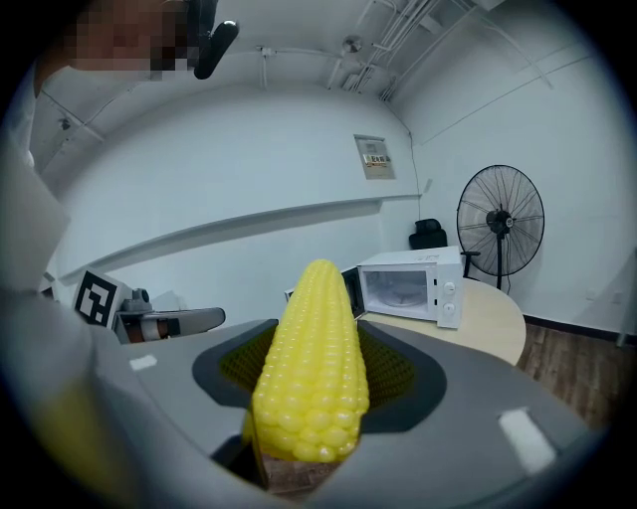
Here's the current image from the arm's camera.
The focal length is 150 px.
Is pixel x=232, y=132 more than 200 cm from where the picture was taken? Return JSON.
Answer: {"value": false}
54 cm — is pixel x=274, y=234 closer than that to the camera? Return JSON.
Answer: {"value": false}
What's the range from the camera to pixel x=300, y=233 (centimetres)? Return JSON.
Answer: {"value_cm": 138.7}
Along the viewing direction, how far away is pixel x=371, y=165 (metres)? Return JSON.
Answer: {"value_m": 1.503}
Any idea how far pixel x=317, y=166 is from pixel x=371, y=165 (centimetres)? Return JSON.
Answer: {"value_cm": 66.7}
